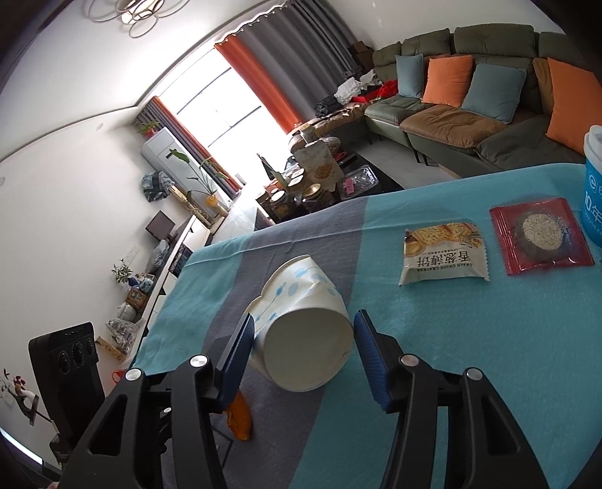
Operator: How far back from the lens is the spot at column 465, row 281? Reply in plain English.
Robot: Estimated at 0.12 meters.
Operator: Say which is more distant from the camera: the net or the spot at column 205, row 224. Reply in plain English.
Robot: I'd need a view that shows the net, and this one doesn't.
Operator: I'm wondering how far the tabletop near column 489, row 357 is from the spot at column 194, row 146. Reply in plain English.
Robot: That's roughly 3.76 meters.
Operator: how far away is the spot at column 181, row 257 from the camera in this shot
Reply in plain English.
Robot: About 2.17 meters from the camera.
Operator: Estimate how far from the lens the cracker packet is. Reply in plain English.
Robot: The cracker packet sits about 0.13 meters away.
